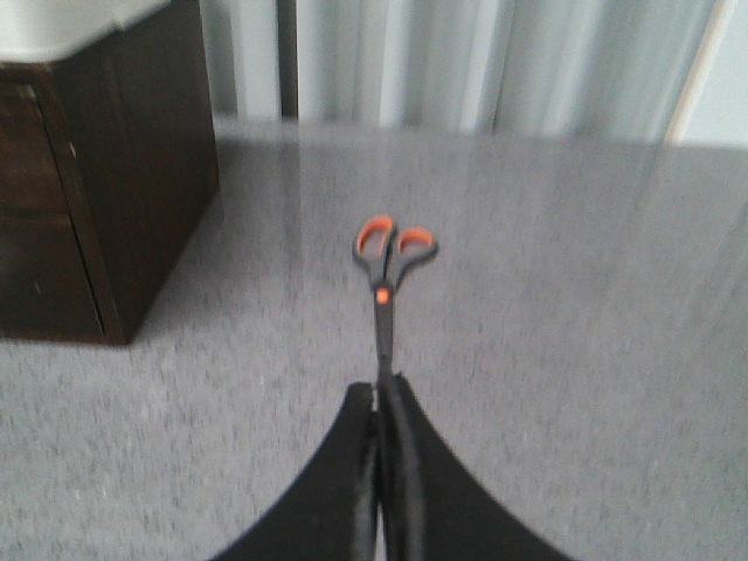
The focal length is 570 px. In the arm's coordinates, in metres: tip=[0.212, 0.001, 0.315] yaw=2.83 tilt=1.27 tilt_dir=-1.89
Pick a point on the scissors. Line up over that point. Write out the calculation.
Scissors: pixel (386, 263)
Going straight down, the gripper lands: below the picture
Gap right in the picture: about 0.014 m
Gap up in the picture: about 0.334 m
Picture right, in the arm's axes = (cos(yaw), sin(yaw)) = (cos(2.83), sin(2.83)) = (-0.952, 0.307)
Picture up, in the arm's axes = (-sin(yaw), cos(yaw)) = (-0.307, -0.952)
Move = gap right * picture right + gap up * picture up = 0.014 * (-0.952, 0.307) + 0.334 * (-0.307, -0.952) = (-0.116, -0.314) m
Goal = tip + move = (0.212, 0.001) + (-0.116, -0.314) = (0.096, -0.313) m
Length of the move = sqrt((-0.116)^2 + (-0.314)^2) = 0.335 m
Already lined up (within 0.02 m)? 0.335 >= 0.02, so no
